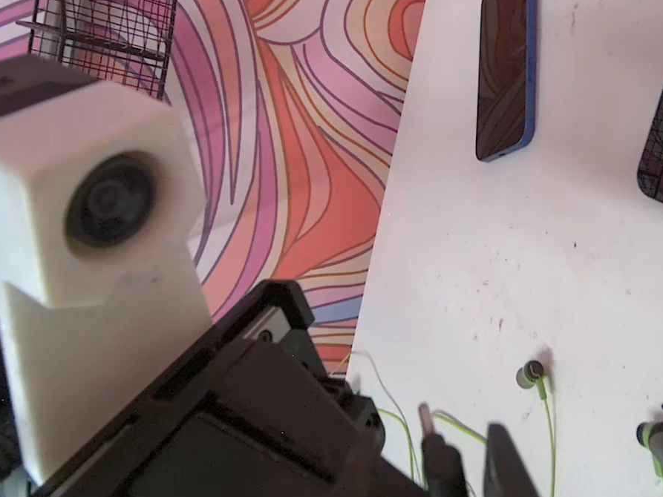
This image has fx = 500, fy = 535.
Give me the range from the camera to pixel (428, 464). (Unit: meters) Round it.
0.09
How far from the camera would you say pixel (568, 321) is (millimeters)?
279
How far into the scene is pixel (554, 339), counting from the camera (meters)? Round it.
0.29
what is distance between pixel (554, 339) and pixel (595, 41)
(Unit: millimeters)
176
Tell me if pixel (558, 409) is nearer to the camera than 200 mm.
Nope
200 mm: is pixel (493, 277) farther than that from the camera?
Yep
